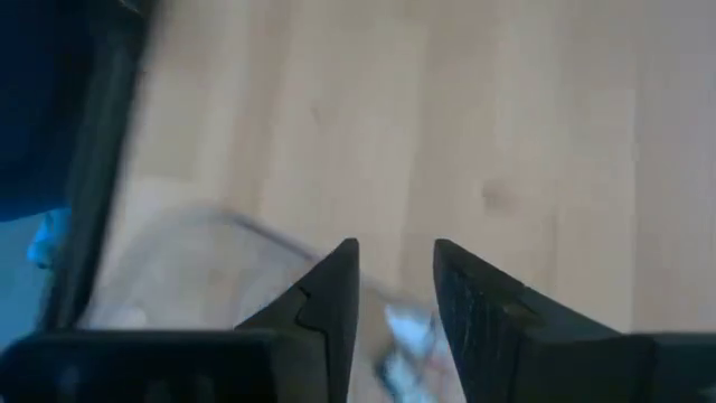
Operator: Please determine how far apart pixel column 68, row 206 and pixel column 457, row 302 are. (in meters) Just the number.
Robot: 0.247
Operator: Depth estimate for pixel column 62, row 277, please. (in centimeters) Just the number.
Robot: 21.7
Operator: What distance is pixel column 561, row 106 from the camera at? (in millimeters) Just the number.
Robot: 235
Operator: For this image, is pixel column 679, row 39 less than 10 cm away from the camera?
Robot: no
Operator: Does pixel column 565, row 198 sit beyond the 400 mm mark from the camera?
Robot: no
